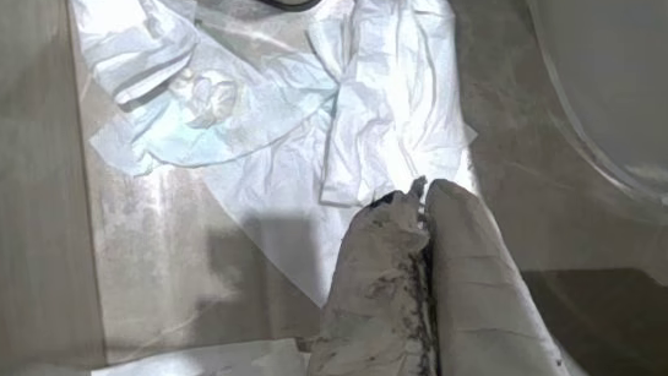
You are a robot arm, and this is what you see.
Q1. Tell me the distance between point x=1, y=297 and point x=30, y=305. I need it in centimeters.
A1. 3.5 centimeters

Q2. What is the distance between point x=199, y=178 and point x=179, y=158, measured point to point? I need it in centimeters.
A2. 2.0 centimeters

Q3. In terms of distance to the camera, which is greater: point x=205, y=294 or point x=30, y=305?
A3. point x=205, y=294

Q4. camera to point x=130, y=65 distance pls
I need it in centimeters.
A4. 56.8 centimeters

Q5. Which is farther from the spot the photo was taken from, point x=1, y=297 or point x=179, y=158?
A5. point x=179, y=158

